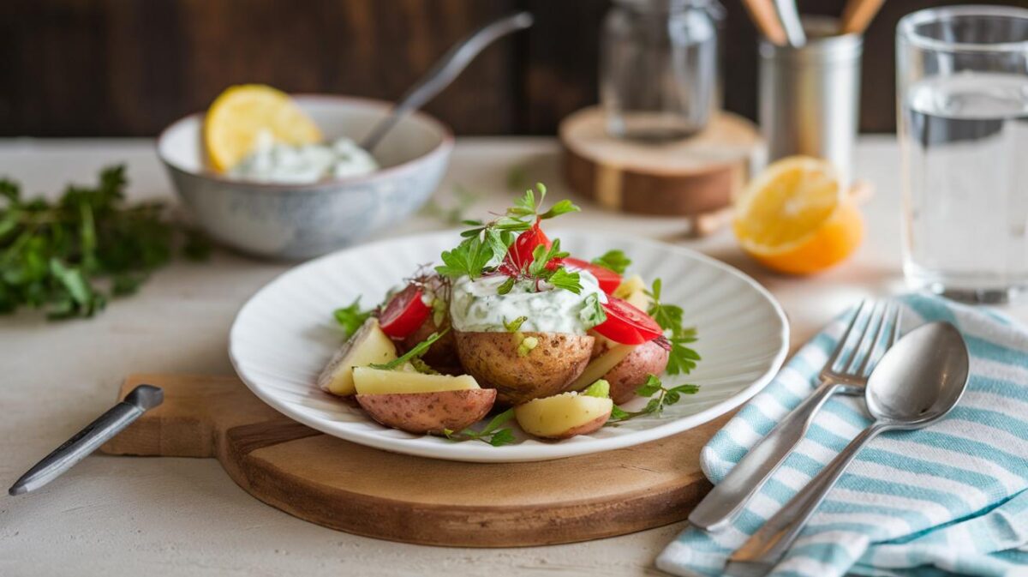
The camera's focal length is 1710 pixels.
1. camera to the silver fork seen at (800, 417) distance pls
75.4 centimeters
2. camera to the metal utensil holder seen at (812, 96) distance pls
100.7 centimeters
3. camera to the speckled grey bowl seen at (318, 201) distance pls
92.8 centimeters
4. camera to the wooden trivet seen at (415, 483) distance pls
72.8 centimeters
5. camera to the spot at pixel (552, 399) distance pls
72.5 centimeters
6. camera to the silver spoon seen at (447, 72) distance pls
102.1 centimeters
